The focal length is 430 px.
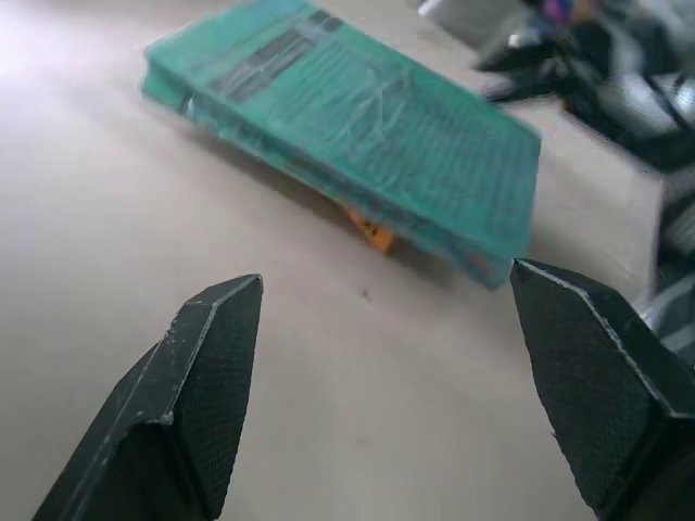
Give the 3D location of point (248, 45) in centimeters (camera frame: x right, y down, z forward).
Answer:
(-6.6, -14.5, 28.4)

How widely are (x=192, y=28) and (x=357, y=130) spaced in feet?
0.412

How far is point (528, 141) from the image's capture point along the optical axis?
0.323 meters

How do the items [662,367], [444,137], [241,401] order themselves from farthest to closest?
[444,137], [241,401], [662,367]

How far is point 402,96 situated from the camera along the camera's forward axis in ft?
1.020

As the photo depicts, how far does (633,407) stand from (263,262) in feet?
0.628

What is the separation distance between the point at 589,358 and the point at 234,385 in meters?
0.061

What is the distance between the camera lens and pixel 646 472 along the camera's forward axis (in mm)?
59

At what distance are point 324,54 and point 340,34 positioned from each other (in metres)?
0.037

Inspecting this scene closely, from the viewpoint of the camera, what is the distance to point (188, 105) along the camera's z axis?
0.838 ft

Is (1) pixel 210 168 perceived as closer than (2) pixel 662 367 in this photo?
No

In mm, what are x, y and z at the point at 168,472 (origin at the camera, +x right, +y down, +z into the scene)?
(-26, 30, 61)

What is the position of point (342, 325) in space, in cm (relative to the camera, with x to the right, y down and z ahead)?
(-0.3, 3.2, 22.0)

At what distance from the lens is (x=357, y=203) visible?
0.253m

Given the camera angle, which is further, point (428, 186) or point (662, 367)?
point (428, 186)

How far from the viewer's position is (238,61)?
0.890 feet

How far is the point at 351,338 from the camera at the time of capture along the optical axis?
215mm

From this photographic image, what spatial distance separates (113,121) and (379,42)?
0.685 feet

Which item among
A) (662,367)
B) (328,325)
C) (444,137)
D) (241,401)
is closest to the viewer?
(662,367)

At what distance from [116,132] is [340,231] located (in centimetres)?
14.9

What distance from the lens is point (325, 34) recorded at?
0.324m

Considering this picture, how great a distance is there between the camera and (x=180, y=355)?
0.065 meters

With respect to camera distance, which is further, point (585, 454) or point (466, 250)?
point (466, 250)
